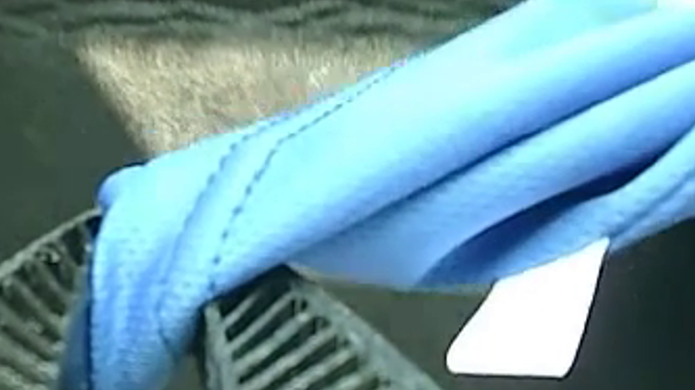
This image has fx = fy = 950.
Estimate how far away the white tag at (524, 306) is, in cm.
25.1
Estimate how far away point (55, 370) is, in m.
0.099
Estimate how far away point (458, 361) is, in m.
0.261
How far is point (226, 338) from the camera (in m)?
0.108
